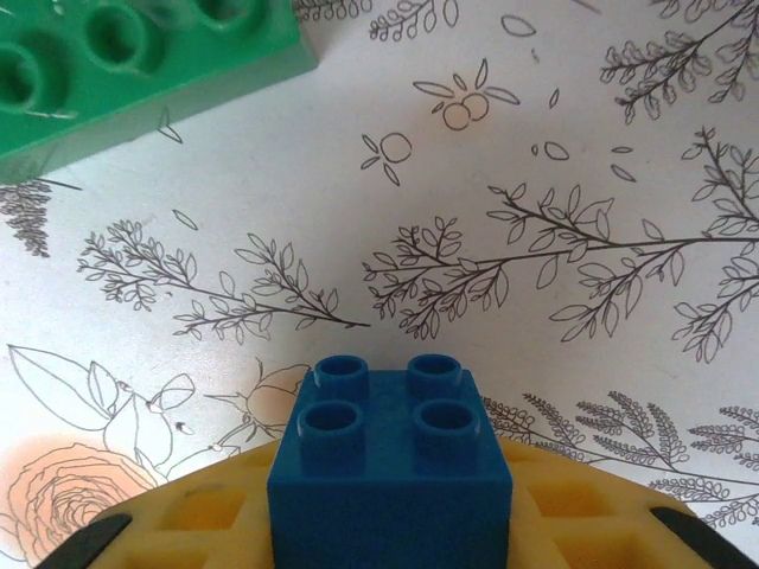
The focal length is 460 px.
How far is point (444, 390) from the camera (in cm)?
8.2
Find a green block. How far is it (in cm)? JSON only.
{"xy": [96, 70], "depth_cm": 6.7}
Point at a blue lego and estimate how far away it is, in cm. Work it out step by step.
Pixel: (391, 477)
Edge pixels: (274, 461), (504, 461)
Size in pixels = 504 - 274 = 230 px
Real size: about 3.4 cm
Depth = focal length * real size / size in pixels = 460 * 3.4 / 230 = 6.8 cm
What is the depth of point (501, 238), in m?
0.093
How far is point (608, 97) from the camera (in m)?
0.086
